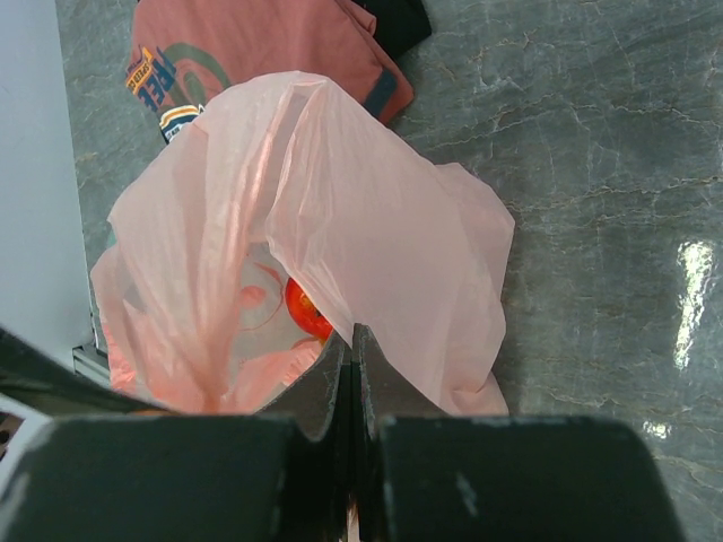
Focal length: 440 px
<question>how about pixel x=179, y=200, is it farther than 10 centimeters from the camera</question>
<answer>Yes.</answer>
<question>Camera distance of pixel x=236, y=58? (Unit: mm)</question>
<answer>Pixel x=236, y=58 lies at roughly 360 millimeters from the camera.</answer>
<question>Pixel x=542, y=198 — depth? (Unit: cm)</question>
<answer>The distance from the camera to pixel x=542, y=198 is 31.5 centimeters.</answer>
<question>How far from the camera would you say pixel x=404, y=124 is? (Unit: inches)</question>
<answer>From where the picture was taken, pixel x=404, y=124 is about 14.2 inches away.</answer>
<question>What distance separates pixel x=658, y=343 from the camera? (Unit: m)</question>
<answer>In camera coordinates, pixel x=658, y=343 has a depth of 0.293 meters.</answer>
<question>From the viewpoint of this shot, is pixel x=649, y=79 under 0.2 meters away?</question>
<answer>No.</answer>
